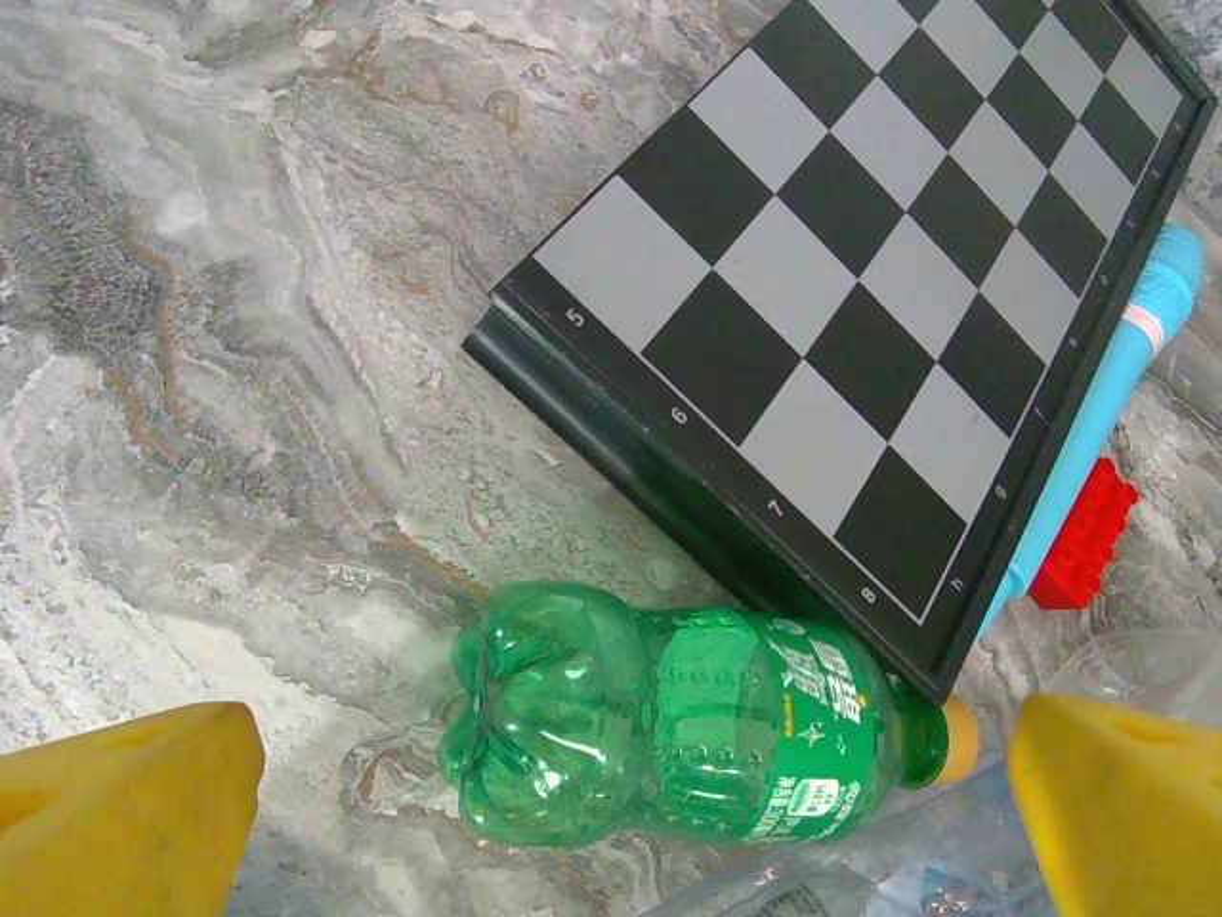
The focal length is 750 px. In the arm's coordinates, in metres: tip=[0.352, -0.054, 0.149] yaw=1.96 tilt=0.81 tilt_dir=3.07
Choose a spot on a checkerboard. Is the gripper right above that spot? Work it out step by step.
Checkerboard: at (898, 268)
Going straight down, the gripper lands at: (469, 705)
Error right in the picture ≈ 0.141 m
Error up in the picture ≈ 0.140 m
Picture right, in the arm's axes = (cos(yaw), sin(yaw)) = (cos(1.96), sin(1.96)) = (-0.379, 0.925)
Picture up, in the arm's axes = (-sin(yaw), cos(yaw)) = (-0.925, -0.379)
Move = error right × picture right + error up × picture up = 0.141 × (-0.379, 0.925) + 0.140 × (-0.925, -0.379) = (-0.183, 0.077) m
New position = tip + move = (0.352, -0.054) + (-0.183, 0.077) = (0.169, 0.023) m
Distance to move = √((-0.183)² + 0.077²) = 0.199 m
Lined up (within 0.02 m)? 0.199 ≥ 0.02, so no
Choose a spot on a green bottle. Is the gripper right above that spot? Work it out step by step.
Green bottle: at (669, 723)
Going straight down, the gripper lands at: (469, 705)
Error right in the picture ≈ 0.043 m
Error up in the picture ≈ -0.004 m
Picture right, in the arm's axes = (cos(yaw), sin(yaw)) = (cos(1.96), sin(1.96)) = (-0.379, 0.925)
Picture up, in the arm's axes = (-sin(yaw), cos(yaw)) = (-0.925, -0.379)
Move = error right × picture right + error up × picture up = 0.043 × (-0.379, 0.925) + (-0.004) × (-0.925, -0.379) = (-0.013, 0.041) m
New position = tip + move = (0.352, -0.054) + (-0.013, 0.041) = (0.339, -0.013) m
Distance to move = √((-0.013)² + 0.041²) = 0.043 m
Lined up (within 0.02 m)? 0.043 ≥ 0.02, so no
